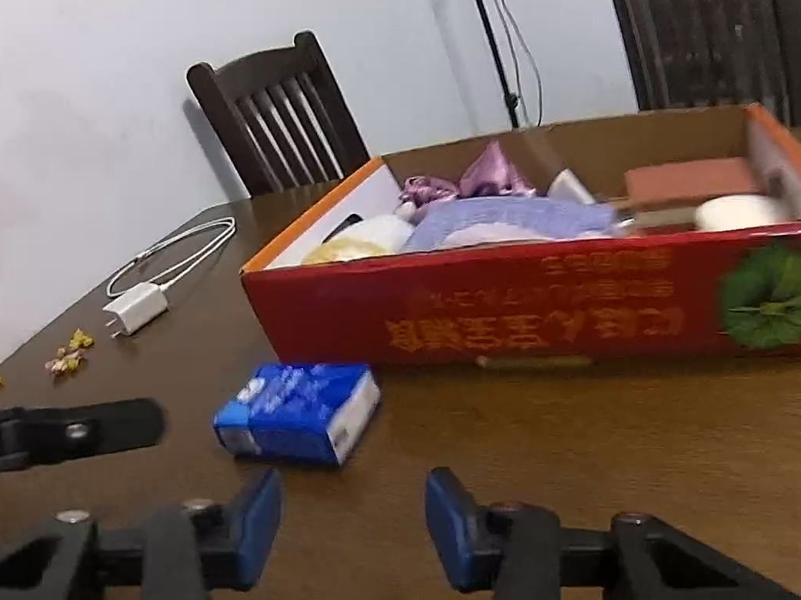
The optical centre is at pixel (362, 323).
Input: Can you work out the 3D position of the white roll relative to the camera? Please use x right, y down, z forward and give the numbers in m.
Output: (0.232, -0.082, 0.284)
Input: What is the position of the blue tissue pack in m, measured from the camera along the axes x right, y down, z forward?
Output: (-0.025, 0.033, 0.277)
